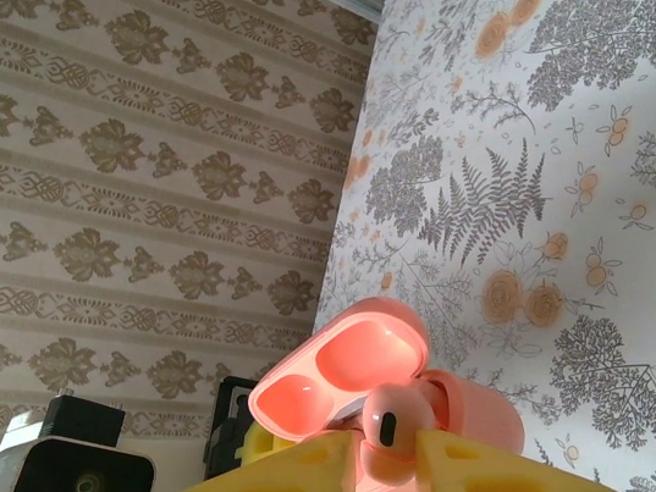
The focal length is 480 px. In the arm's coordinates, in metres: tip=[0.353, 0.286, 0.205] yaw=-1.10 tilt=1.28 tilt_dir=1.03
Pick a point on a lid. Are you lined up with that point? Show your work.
Lid: pixel (371, 346)
Going straight down, the gripper lands at: (385, 451)
Gap right in the image ≈ -0.003 m
Gap up in the image ≈ 0.021 m
Image right, in the arm's axes = (cos(yaw), sin(yaw)) = (cos(-1.10), sin(-1.10)) = (0.454, -0.891)
Image up, in the arm's axes = (-sin(yaw), cos(yaw)) = (0.891, 0.454)
Move = gap right × image right + gap up × image up = -0.003 × (0.454, -0.891) + 0.021 × (0.891, 0.454) = (0.017, 0.012) m
New position = tip + move = (0.353, 0.286) + (0.017, 0.012) = (0.370, 0.298) m
Length of the move = √(0.017² + 0.012²) = 0.021 m
Lined up (within 0.02 m)? 0.021 ≥ 0.02, so no
